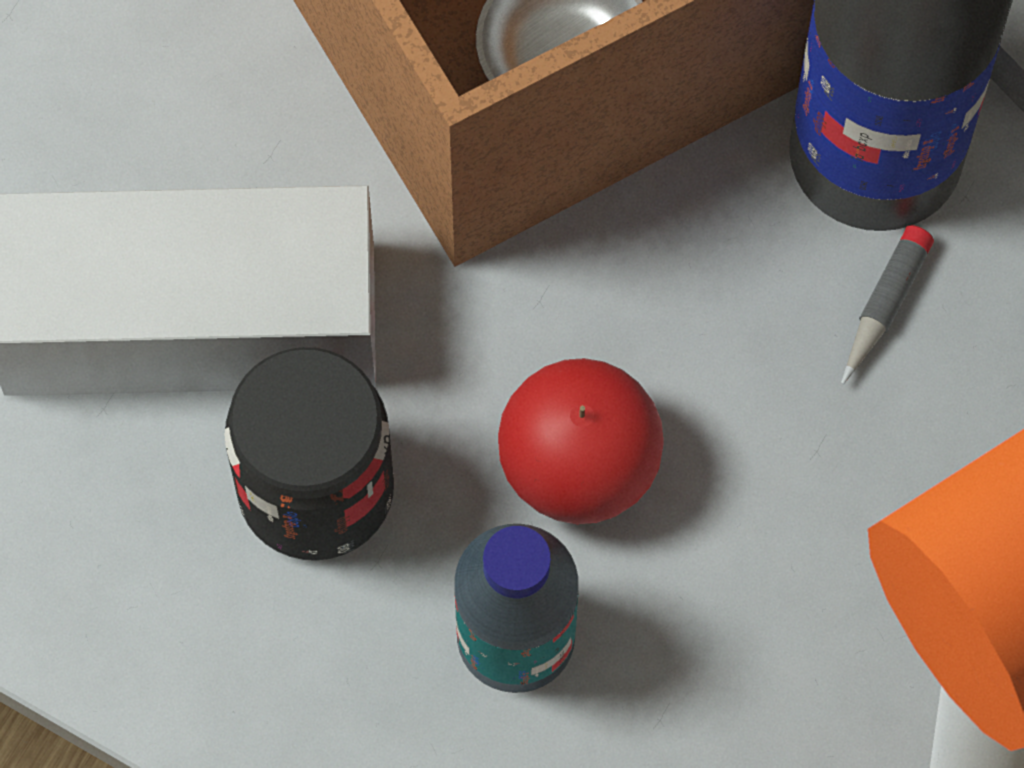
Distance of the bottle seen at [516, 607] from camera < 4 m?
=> Yes.
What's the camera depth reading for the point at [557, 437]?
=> 1.68 m.
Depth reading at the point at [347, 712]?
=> 1.70 m.
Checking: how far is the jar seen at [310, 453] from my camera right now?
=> 1.64 m.
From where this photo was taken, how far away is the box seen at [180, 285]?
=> 1.70 m.
